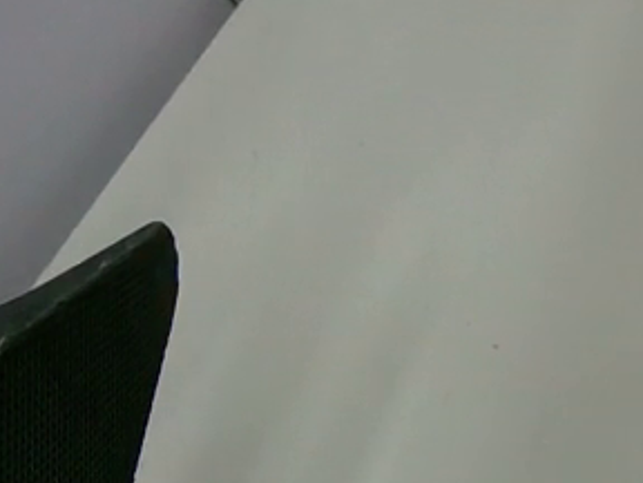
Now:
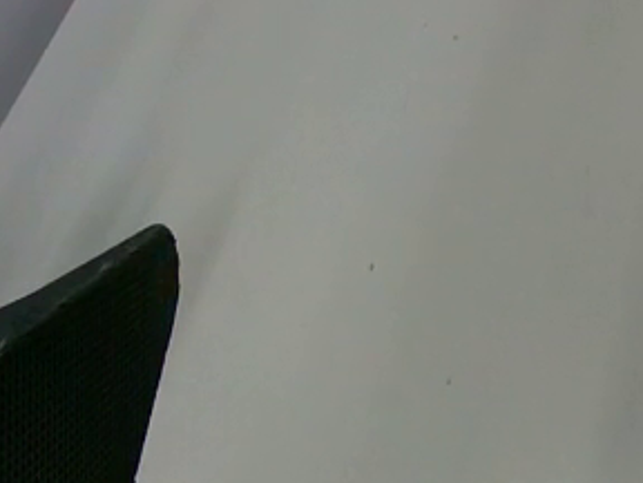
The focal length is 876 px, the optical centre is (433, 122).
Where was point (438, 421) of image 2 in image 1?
out of view
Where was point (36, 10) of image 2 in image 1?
[80, 161]
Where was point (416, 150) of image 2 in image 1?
[453, 448]
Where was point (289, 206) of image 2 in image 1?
[330, 467]
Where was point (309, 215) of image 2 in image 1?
[349, 482]
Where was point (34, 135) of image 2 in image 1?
hidden
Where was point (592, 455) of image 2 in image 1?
out of view
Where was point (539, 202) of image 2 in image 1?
out of view
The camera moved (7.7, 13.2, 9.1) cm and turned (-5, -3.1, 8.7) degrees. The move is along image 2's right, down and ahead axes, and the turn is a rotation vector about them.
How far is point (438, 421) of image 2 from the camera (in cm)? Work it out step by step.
In image 1: out of view, so can't triangulate
Depth ≈ 36.3 cm
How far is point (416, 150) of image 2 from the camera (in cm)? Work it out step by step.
In image 1: (453, 448)
Lens distortion: small
Without the rotation = (453, 448) rotated by (5, 3.1, -8.7) degrees = (541, 355)
Parallax in y = 355 - 150 = 205 px
Pixels from centre = 355 - 122 = 233 px
Depth = (focal length × move down - pixels from centre × move ahead) / parallax = (876 × 13.2 - 233 × 9.1) / 205 = (11563.2 - 2120.3) / 205 = 9442.9 / 205 = 46.1 cm
